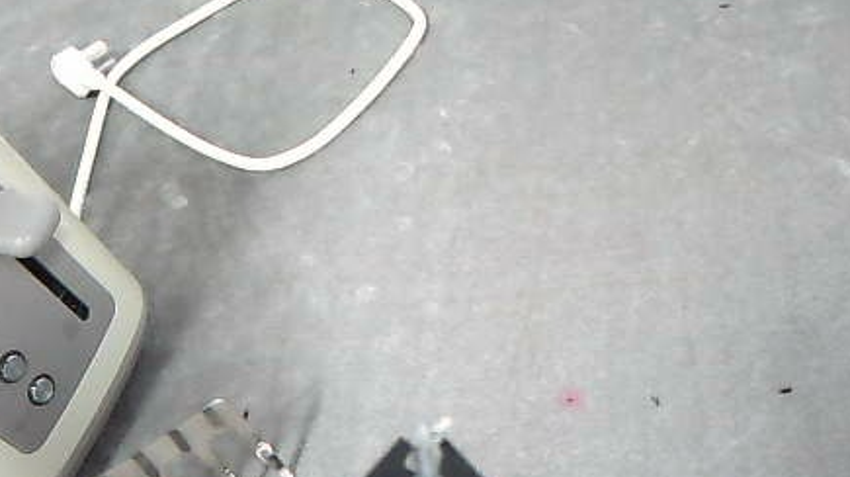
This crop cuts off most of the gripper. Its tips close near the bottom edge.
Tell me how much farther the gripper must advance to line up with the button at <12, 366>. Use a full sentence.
The approach-axis offset between the TCP and the button at <12, 366> is 217 mm.
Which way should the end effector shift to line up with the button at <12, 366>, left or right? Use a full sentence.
For alignment with the button at <12, 366>, the direction of travel is left.
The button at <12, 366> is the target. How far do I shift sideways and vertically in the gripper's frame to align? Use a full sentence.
The sideways and vertical offset from the gripper's axis to the button at <12, 366> is 177 mm left and 93 mm down.
